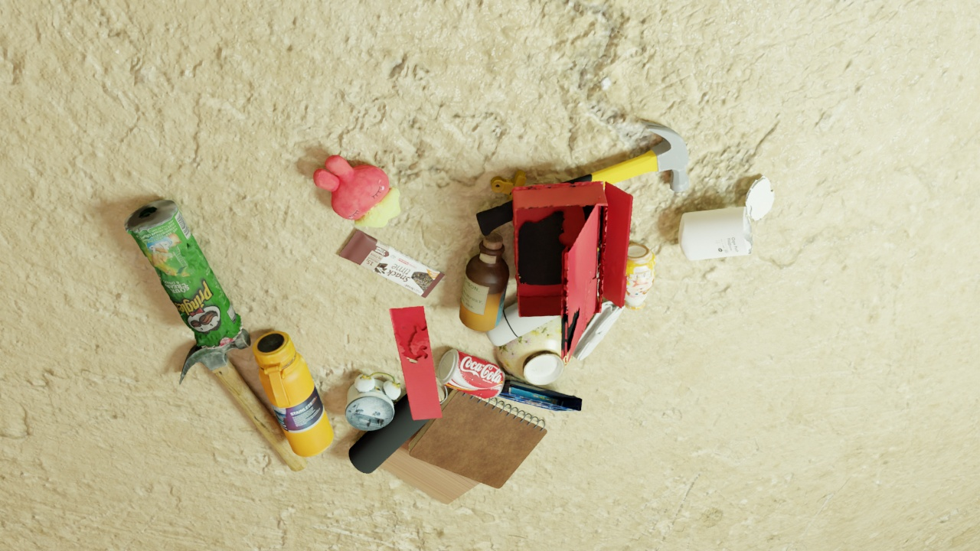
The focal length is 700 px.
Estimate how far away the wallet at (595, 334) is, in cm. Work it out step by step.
Edge pixels: (614, 304), (576, 359)
Actual size parallel to the image plane ~ 11.2 cm
Size in pixels = sqrt((614 - 576)**2 + (359 - 304)**2) = 67 px
Distance from the camera = focal length * actual size / size in pixels = 700 * 11.2 / 67 = 117.0 cm
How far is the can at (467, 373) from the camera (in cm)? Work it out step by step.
Edge pixels: (438, 363), (503, 386)
Actual size parallel to the image plane ~ 11.7 cm
Size in pixels = sqrt((503 - 438)**2 + (386 - 363)**2) = 69 px
Distance from the camera = focal length * actual size / size in pixels = 700 * 11.7 / 69 = 118.7 cm
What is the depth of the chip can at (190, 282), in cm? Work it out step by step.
Edge pixels: (144, 205), (229, 342)
Actual size parallel to the image plane ~ 22.7 cm
Size in pixels = sqrt((229 - 144)**2 + (342 - 205)**2) = 161 px
Distance from the camera = focal length * actual size / size in pixels = 700 * 22.7 / 161 = 98.7 cm
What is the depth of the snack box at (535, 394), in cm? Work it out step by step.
Edge pixels: (503, 387), (581, 408)
Actual size parallel to the image plane ~ 14.5 cm
Size in pixels = sqrt((581 - 503)**2 + (408 - 387)**2) = 81 px
Distance from the camera = focal length * actual size / size in pixels = 700 * 14.5 / 81 = 125.3 cm
